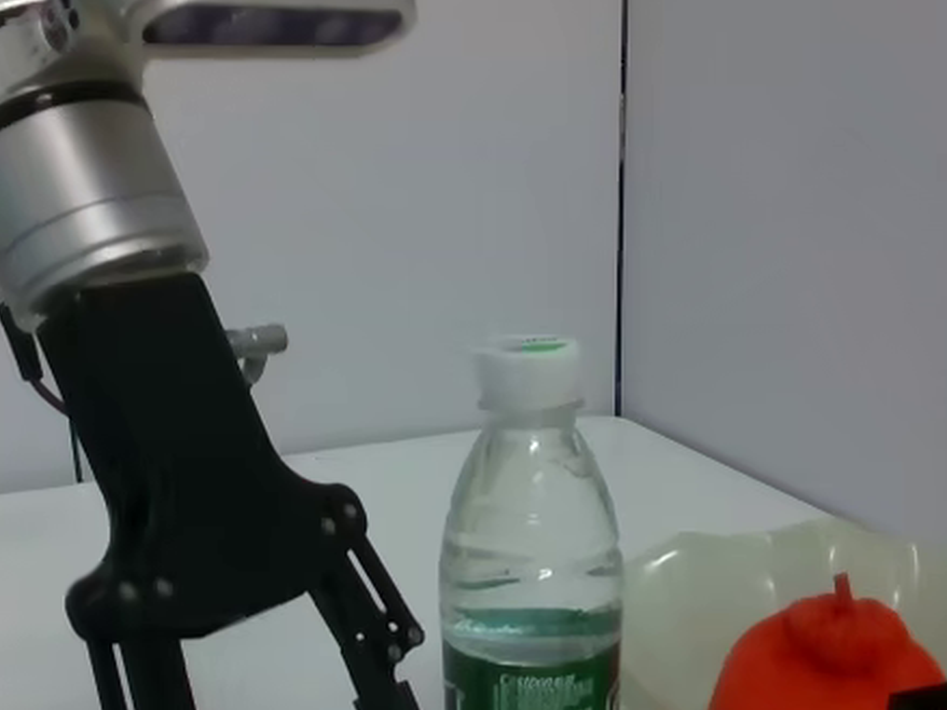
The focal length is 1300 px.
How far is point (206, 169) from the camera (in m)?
0.84
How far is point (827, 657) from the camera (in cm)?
45.6
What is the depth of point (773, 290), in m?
0.79
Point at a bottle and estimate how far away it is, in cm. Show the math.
Location: (533, 624)
Endpoints: (438, 607), (622, 607)
Span in the image = 622 - 438 = 184 px
True span ≈ 5.9 cm
Distance from the camera = focal length · true span / span in the image = 1300 · 5.9 / 184 = 41.7 cm
